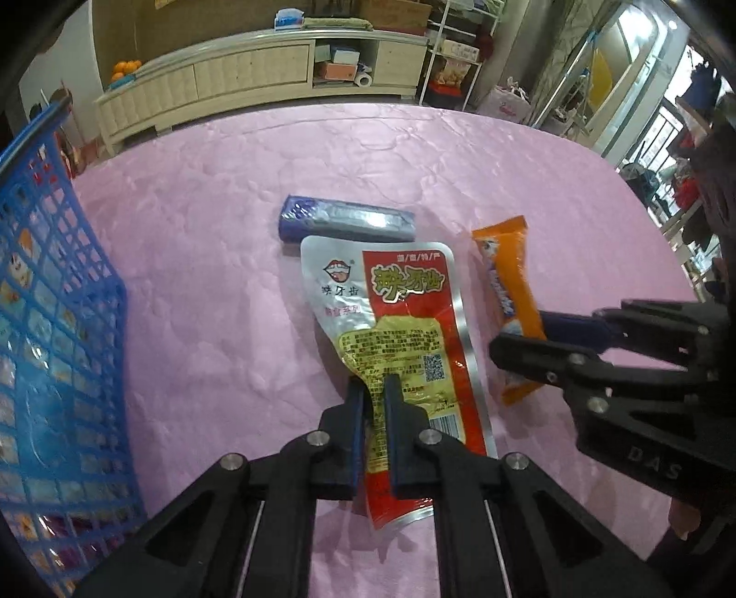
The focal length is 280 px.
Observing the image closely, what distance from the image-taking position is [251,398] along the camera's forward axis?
0.400ft

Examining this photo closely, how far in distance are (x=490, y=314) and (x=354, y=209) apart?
10.4 centimetres

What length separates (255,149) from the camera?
0.692ft

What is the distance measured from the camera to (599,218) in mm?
257

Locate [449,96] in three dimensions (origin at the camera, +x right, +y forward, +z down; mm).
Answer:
(434, 1216, -1186)

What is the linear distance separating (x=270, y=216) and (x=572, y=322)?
192mm

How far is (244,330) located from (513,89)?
72.14 inches

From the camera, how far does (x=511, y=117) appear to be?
1.236 m

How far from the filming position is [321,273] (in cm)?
13.1

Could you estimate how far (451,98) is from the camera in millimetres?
1227

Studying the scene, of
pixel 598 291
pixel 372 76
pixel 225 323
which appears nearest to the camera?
pixel 225 323

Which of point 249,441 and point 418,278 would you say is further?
point 418,278

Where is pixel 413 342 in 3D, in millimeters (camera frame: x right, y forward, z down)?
(20, 132, 17)

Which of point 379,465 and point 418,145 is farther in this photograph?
point 418,145

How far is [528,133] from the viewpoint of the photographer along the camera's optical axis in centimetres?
33.5

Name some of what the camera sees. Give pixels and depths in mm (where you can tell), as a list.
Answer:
- red-and-silver snack pouch (395, 303): 138 mm
- cream sideboard (239, 78)

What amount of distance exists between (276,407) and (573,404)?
0.123 metres

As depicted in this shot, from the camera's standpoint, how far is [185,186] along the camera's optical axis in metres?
0.181
